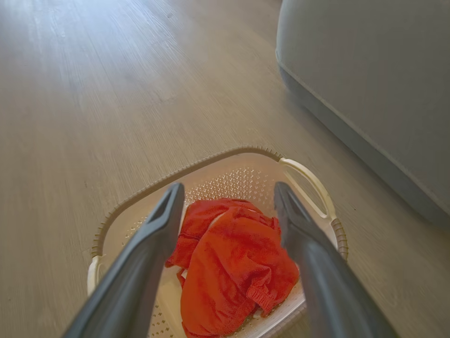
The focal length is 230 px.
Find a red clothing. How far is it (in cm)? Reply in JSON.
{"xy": [243, 270], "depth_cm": 33.1}
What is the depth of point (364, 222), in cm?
44.9
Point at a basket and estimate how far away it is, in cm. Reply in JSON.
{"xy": [238, 174], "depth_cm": 40.0}
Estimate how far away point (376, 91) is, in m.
0.362
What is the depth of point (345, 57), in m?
0.387
